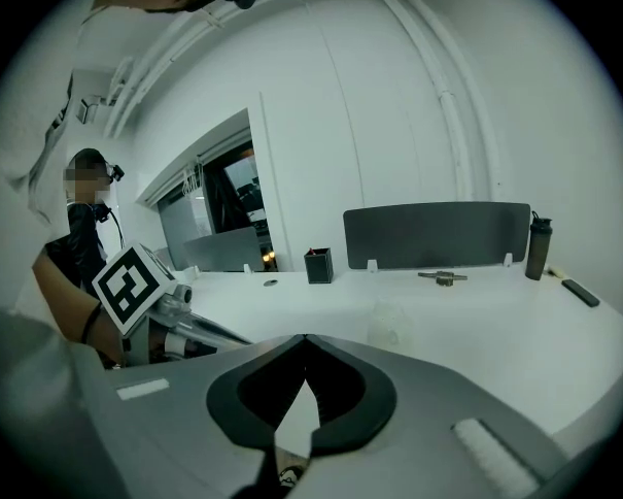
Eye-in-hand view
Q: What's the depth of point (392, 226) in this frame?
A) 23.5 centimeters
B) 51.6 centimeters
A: B) 51.6 centimeters
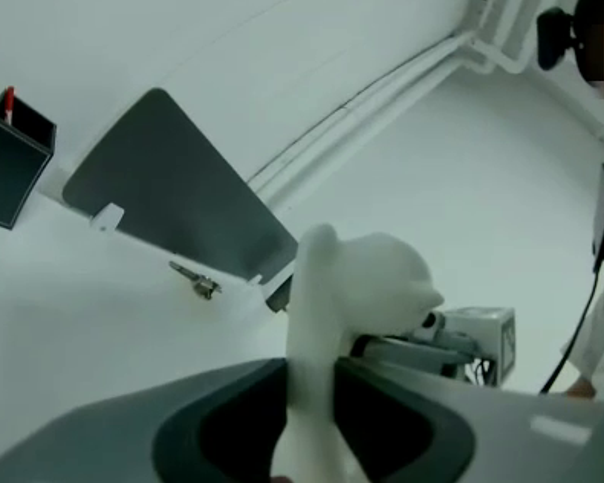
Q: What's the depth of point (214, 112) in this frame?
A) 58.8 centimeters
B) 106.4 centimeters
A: A) 58.8 centimeters
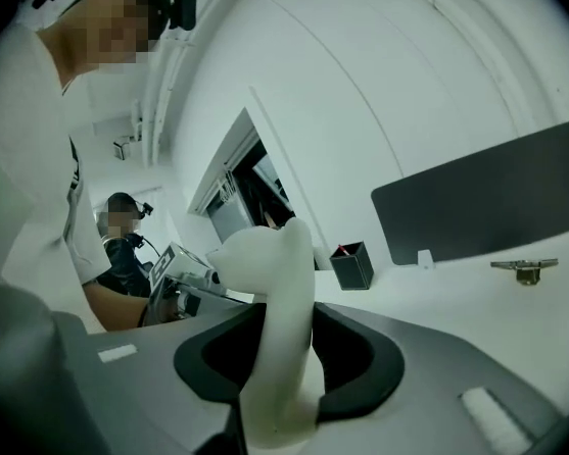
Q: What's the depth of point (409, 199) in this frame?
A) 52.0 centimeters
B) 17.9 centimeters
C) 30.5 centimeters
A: C) 30.5 centimeters
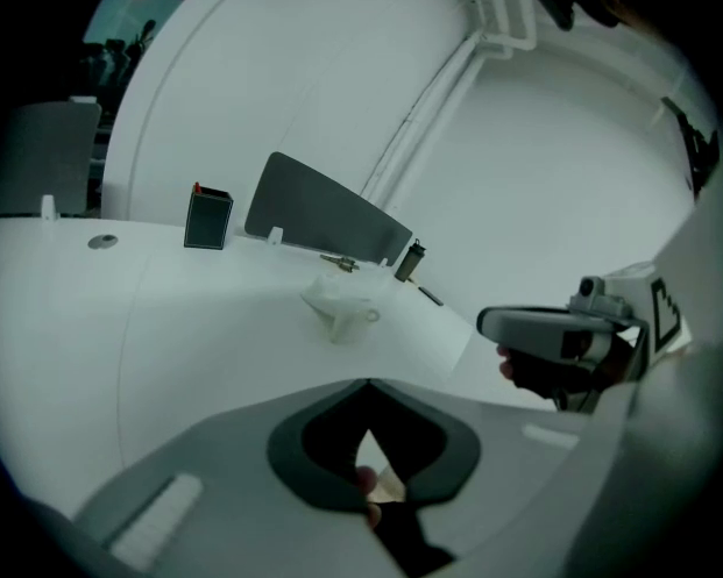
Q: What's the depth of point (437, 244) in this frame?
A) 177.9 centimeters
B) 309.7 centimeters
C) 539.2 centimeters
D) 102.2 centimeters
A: D) 102.2 centimeters
